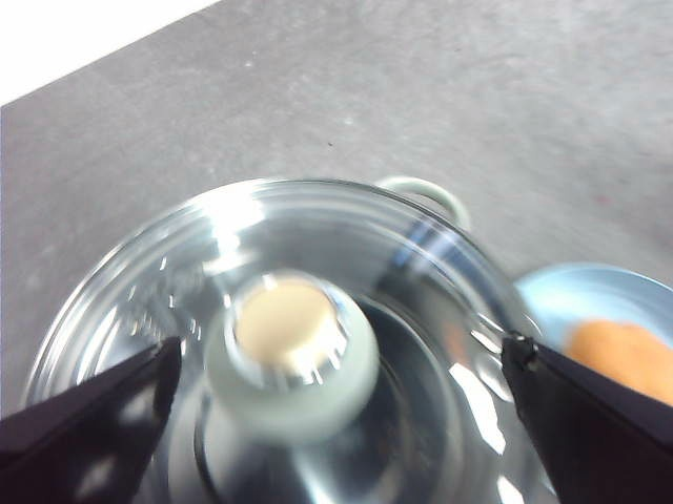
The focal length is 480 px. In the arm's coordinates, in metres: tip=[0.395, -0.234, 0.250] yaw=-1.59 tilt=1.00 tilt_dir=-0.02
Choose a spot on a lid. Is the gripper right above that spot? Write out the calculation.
Lid: pixel (338, 315)
Where the gripper would land: (347, 478)
Offset right in the image ≈ -0.003 m
Offset up in the image ≈ 0.033 m
Image right, in the arm's axes = (cos(yaw), sin(yaw)) = (cos(-1.59), sin(-1.59)) = (-0.019, -1.000)
Image up, in the arm's axes = (-sin(yaw), cos(yaw)) = (1.000, -0.019)
Move = offset right × image right + offset up × image up = -0.003 × (-0.019, -1.000) + 0.033 × (1.000, -0.019) = (0.033, 0.002) m
New position = tip + move = (0.395, -0.234) + (0.033, 0.002) = (0.428, -0.232) m
Length of the move = √(0.033² + 0.002²) = 0.033 m
Lined up (within 0.02 m)? 0.033 ≥ 0.02, so no
